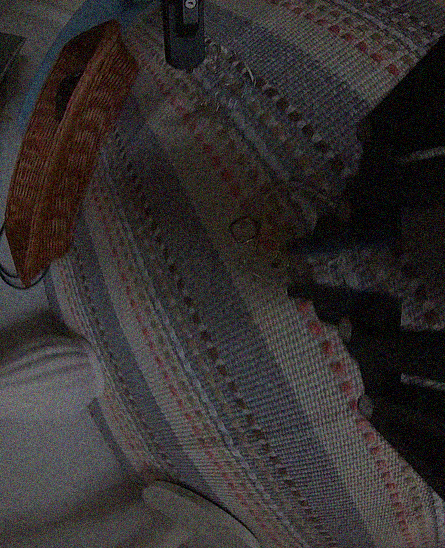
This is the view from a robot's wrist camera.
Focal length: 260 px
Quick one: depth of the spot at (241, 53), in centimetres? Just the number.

13.3

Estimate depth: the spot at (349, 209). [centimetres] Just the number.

7.5

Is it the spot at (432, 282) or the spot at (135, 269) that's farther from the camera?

spot at (135, 269)

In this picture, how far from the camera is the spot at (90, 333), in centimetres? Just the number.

25.5

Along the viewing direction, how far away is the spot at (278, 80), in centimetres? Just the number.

12.3

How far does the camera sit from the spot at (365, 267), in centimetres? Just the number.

11.0

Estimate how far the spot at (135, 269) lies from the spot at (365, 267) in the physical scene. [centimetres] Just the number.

16.7

